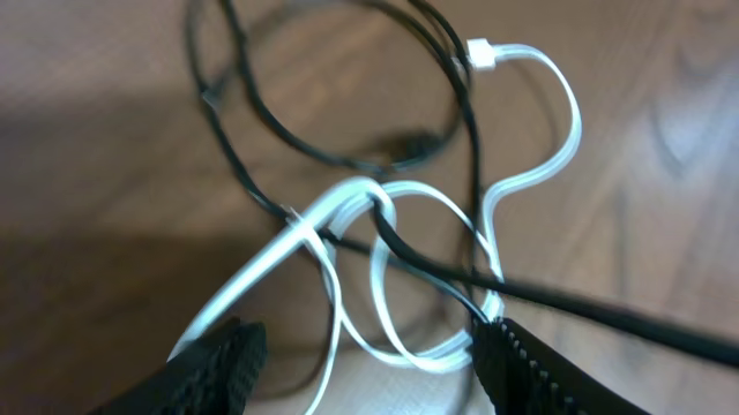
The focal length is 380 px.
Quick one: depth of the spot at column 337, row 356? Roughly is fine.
0.18 meters
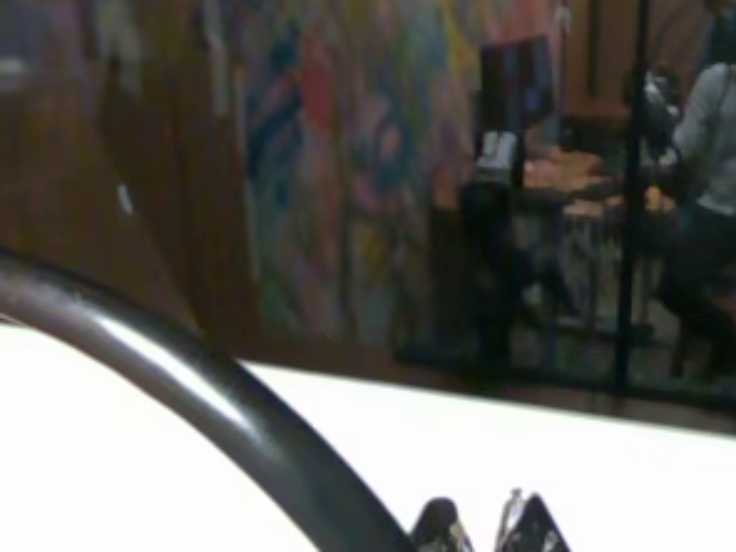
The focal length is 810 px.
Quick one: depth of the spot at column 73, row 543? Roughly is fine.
0.90 meters
